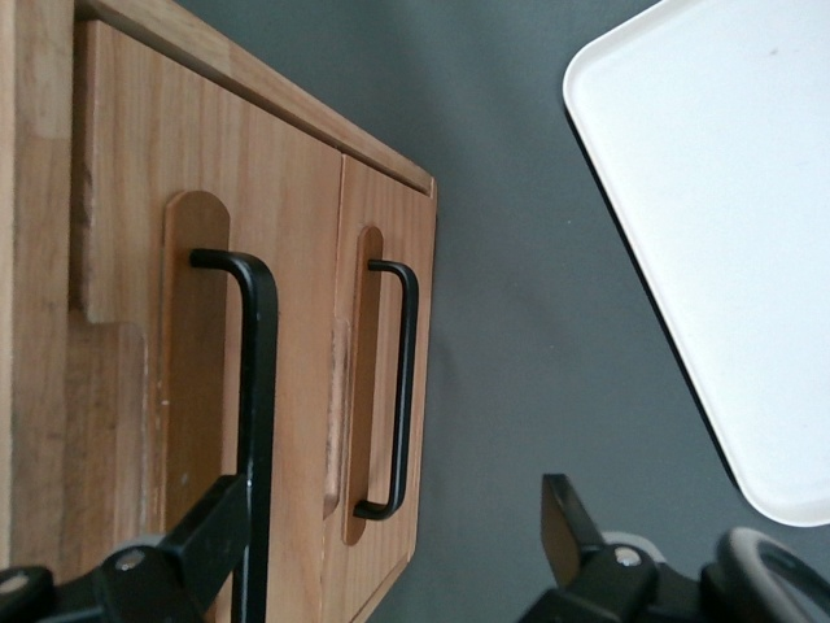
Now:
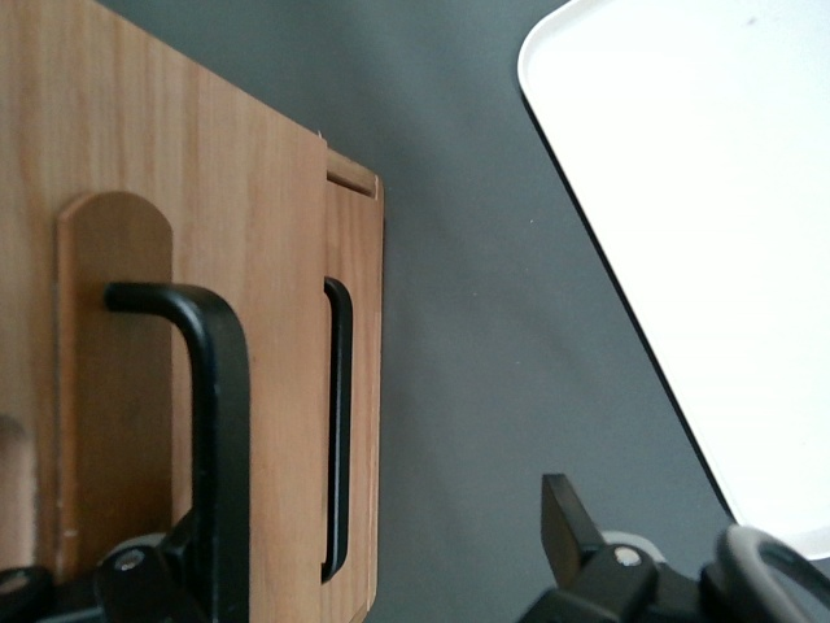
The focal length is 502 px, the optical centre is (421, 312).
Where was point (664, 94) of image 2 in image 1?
[692, 113]
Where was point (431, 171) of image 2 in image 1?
[480, 175]
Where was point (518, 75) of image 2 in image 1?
[562, 92]
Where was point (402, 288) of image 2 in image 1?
[450, 277]
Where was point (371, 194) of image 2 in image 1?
[427, 193]
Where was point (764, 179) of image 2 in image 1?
[779, 191]
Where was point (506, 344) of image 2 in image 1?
[542, 330]
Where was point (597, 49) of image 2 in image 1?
[633, 72]
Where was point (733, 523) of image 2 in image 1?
[739, 494]
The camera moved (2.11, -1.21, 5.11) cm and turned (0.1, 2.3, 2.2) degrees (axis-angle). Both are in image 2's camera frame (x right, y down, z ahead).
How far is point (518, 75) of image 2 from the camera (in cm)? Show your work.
In image 1: (562, 92)
Lens distortion: small
With the camera's turn undone = (562, 92) rotated by (-0.1, -2.3, -2.2) degrees = (532, 90)
Parallax in y = 90 - 75 = 15 px
Pixels from centre = 90 - 312 = -222 px
Depth = (focal length * move down - pixels from centre * move ahead) / parallax = (502 * (-1.21) - (-222) * 5.11) / 15 = (-607.42 - (-1134.42)) / 15 = 527 / 15 = 35.1 cm
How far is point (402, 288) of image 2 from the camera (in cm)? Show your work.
In image 1: (450, 277)
Lens distortion: small
With the camera's turn undone = (450, 277) rotated by (-0.1, -2.3, -2.2) degrees = (428, 277)
Parallax in x = 428 - 402 = 26 px
Pixels from centre = 428 - 421 = 7 px
Depth = (focal length * move right - pixels from centre * move ahead) / parallax = (502 * 2.11 - 7 * 5.11) / 26 = (1059.22 - 35.77) / 26 = 1023.45 / 26 = 39.4 cm
